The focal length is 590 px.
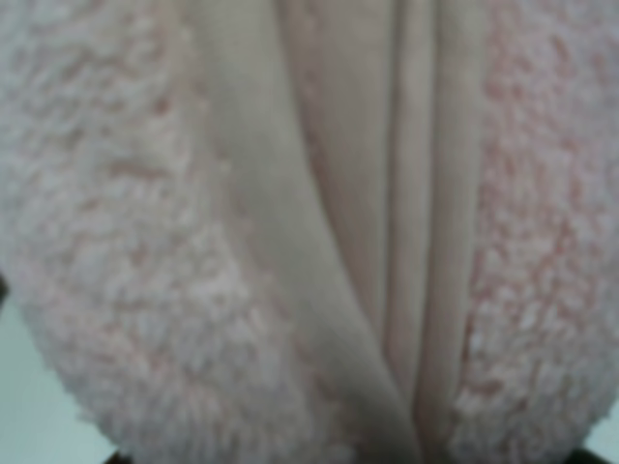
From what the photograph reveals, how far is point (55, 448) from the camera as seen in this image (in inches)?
8.49

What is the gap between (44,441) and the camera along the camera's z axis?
21.6cm

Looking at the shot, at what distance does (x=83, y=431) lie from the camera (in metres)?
0.214

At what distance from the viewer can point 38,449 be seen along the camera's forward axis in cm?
21.6

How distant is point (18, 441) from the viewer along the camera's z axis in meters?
0.217

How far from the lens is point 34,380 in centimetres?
21.5
